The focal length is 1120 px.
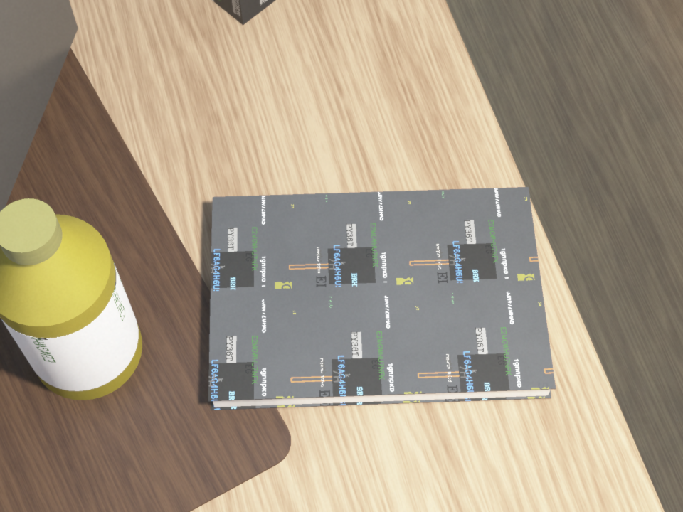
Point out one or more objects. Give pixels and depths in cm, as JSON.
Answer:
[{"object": "book", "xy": [376, 299], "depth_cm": 66.8}]

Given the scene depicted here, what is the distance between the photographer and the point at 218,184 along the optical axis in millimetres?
727

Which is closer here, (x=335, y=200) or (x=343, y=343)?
(x=343, y=343)

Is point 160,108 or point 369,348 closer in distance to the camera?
point 369,348

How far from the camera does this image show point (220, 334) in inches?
25.88

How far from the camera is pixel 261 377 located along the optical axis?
2.114ft

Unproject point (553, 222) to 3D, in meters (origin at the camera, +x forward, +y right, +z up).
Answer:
(1.052, 0.200, 0.032)

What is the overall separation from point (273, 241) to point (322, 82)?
13.8cm

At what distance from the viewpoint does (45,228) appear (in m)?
0.537

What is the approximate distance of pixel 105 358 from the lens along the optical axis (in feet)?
2.031

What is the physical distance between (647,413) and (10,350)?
534mm

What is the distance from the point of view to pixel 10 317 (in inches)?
22.19

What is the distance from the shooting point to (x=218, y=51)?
30.63 inches

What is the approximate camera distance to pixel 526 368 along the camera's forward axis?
647 mm

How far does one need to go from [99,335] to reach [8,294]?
0.058 metres

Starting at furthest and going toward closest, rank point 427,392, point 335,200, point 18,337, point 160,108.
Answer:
point 160,108 → point 335,200 → point 427,392 → point 18,337

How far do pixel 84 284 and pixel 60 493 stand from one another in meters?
0.139

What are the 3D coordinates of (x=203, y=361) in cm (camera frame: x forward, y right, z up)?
(66.6, -8.3, -6.3)
